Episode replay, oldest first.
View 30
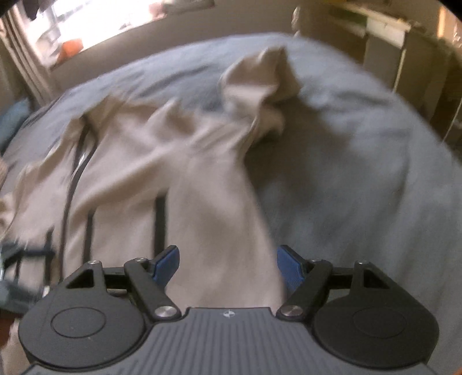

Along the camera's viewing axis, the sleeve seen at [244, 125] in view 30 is 27.9cm out.
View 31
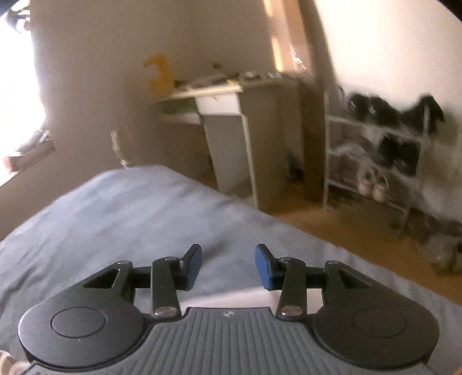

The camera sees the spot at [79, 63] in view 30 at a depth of 113.4cm.
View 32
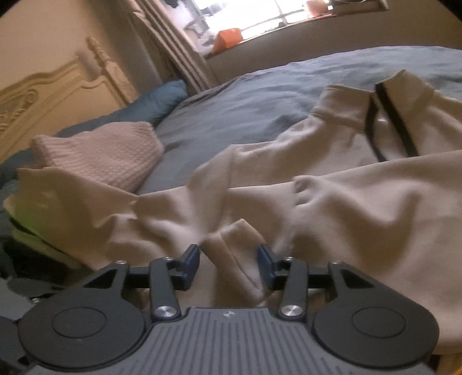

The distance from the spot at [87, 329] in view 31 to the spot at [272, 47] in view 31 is 136.9cm.
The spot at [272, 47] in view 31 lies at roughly 102.4cm from the camera.
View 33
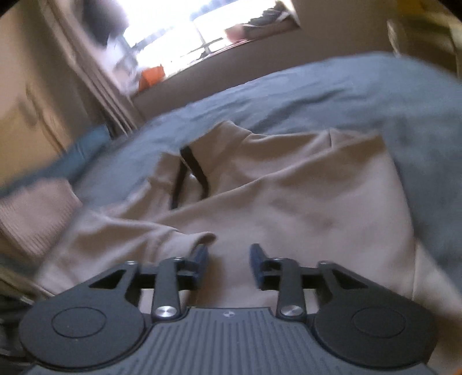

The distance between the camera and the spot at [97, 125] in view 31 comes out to 114.7cm.
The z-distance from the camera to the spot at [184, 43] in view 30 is 120.1cm.
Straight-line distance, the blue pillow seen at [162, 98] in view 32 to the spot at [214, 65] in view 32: 80.6cm.
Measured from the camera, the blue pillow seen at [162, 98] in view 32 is 95.1cm away.
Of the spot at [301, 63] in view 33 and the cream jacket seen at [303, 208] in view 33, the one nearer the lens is the cream jacket seen at [303, 208] in view 33.
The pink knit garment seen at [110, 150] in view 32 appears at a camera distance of 41.1cm.
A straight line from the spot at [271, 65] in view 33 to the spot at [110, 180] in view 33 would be 122.9cm long.
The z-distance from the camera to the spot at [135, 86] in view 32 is 135.3cm.
